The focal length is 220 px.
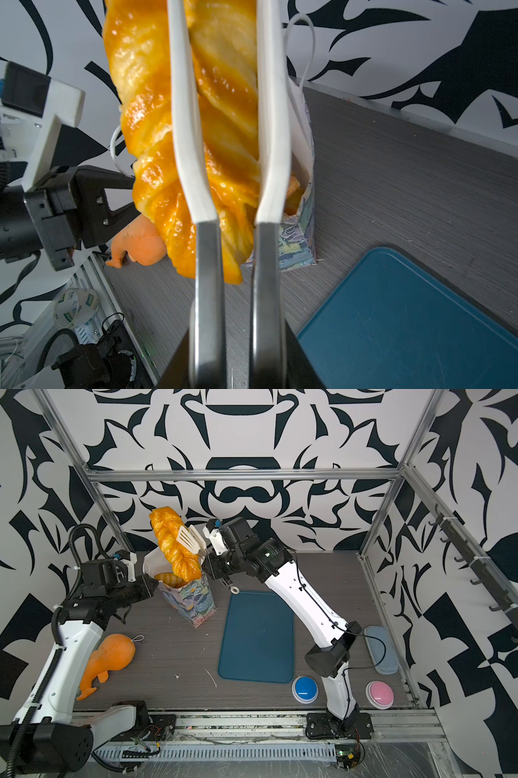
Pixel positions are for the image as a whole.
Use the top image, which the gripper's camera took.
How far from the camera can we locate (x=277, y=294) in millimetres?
67

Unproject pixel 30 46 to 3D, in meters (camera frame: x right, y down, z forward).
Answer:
(-0.389, -0.235, 0.337)

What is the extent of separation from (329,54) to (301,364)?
23.59 inches

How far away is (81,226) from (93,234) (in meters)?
0.01

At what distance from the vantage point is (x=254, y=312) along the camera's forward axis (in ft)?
0.22

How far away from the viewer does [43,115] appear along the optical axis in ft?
0.52

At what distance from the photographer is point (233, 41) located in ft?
0.34

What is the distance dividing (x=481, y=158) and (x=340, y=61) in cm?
32.3

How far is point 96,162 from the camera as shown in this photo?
19.69 inches

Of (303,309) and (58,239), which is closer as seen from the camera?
(58,239)

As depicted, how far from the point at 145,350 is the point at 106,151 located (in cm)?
44.3

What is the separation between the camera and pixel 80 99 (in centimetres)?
17.0

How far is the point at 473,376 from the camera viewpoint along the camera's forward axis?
12.44 inches

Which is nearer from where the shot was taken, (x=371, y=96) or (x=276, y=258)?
(x=276, y=258)

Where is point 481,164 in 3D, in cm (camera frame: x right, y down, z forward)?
(38.8, -5.0, 42.1)

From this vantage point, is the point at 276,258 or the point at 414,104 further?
the point at 414,104

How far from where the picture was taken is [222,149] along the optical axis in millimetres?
106

